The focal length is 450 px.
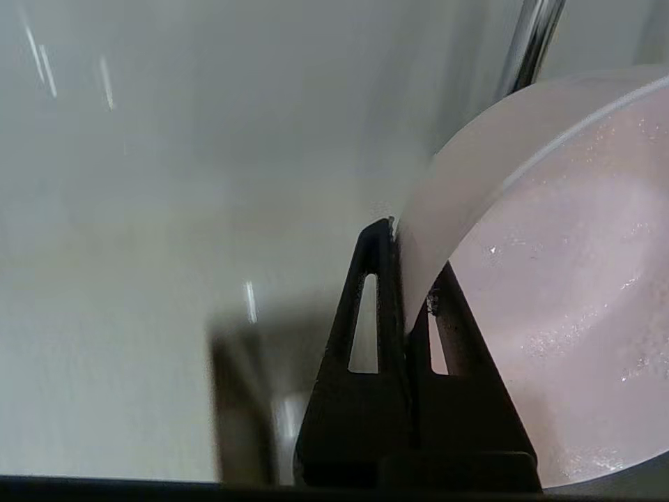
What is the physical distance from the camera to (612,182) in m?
0.146

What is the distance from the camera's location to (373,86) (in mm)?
402

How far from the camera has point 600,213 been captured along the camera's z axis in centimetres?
15.1

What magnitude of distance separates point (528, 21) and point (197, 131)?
0.914 ft

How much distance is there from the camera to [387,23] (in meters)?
0.363

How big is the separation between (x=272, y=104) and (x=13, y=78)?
194 mm

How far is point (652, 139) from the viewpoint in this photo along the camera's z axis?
13.4 cm

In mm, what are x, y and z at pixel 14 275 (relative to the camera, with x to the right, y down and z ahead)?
(-294, 22, 420)

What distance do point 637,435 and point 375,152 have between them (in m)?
0.353

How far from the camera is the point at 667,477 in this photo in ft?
1.502

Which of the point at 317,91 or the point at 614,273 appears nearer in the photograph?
the point at 614,273

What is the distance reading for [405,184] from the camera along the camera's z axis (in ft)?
1.565

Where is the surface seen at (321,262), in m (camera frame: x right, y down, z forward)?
(-0.012, 0.011, 0.425)

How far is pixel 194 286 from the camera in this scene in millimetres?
409

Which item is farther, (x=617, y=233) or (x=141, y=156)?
(x=141, y=156)

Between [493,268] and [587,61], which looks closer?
[493,268]

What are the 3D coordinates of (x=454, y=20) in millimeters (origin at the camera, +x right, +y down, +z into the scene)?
(99, -191, 371)

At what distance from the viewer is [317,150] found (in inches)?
17.42

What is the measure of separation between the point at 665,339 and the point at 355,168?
340 mm

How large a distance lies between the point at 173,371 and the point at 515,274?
290mm

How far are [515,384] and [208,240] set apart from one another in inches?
13.44
